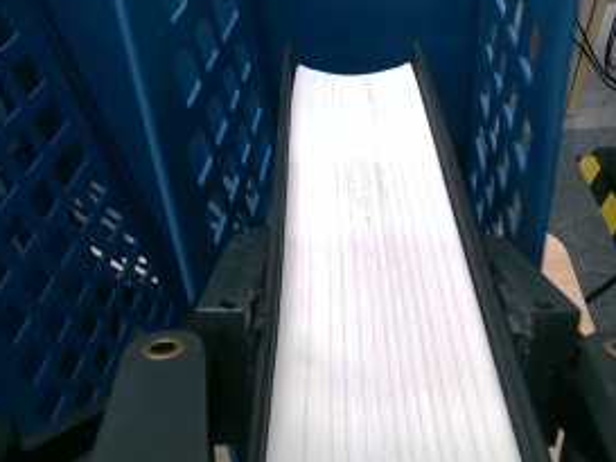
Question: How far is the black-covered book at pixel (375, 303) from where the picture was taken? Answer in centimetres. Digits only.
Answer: 8.3

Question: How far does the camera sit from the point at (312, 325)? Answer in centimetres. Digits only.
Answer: 8.1

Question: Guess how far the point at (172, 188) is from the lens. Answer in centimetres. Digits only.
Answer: 11.2

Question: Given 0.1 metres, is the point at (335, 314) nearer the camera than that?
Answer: yes

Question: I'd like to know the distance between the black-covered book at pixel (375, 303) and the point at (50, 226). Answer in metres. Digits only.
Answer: 0.155

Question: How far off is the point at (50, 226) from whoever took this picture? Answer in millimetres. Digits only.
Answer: 191

